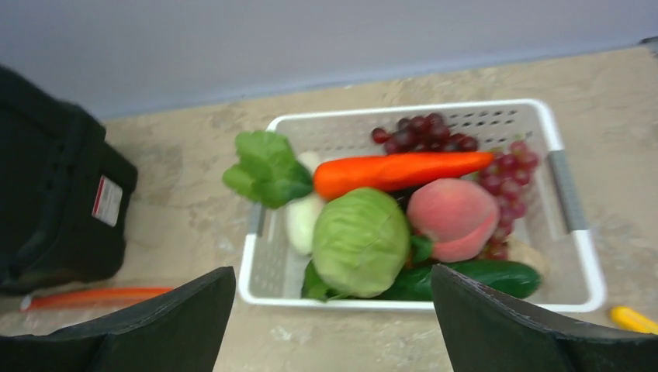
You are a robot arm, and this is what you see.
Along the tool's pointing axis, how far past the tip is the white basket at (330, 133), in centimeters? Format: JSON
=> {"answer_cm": 25.5}
